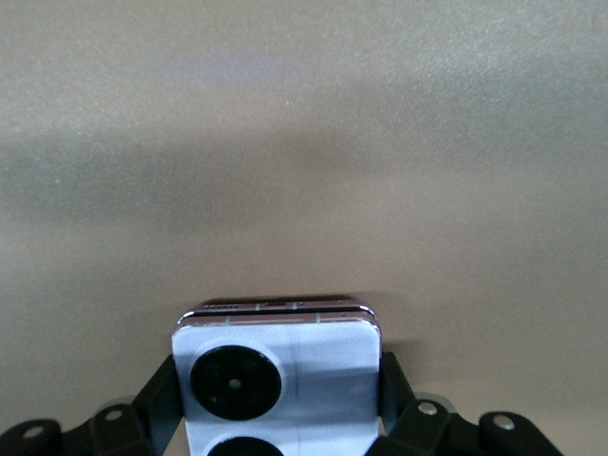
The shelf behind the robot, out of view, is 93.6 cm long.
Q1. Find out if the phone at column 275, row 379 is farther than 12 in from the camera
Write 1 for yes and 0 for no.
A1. 0

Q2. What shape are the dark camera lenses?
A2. They are round.

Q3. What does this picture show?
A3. A light-coloured folding phone with round black camera lenses sits between two black gripper fingers, in front of a plain beige-grey surface.

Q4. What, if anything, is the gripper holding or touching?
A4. It appears to be holding a phone between its two black fingers.

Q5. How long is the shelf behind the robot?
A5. 93.6 cm

